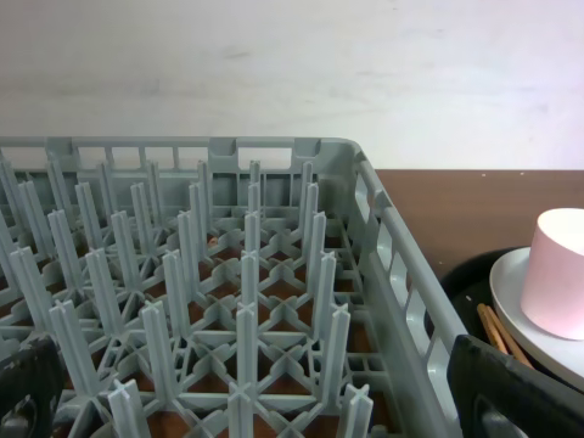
Between the surface at (113, 352) and the surface at (135, 49), which is nearer the lens? Answer in JSON.
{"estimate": "surface at (113, 352)"}
Is the surface at (314, 355) less than 700 millimetres out from the lens? Answer in JSON.
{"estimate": true}
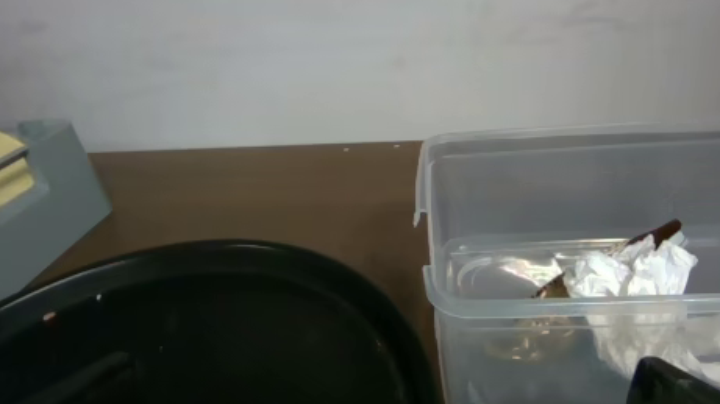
Between the surface at (534, 301) and the surface at (297, 337), which is nearer the lens? Answer in JSON.
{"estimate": "surface at (534, 301)"}
Is the surface at (456, 269) less than 1000 millimetres out from the lens? Answer in JSON.
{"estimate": true}
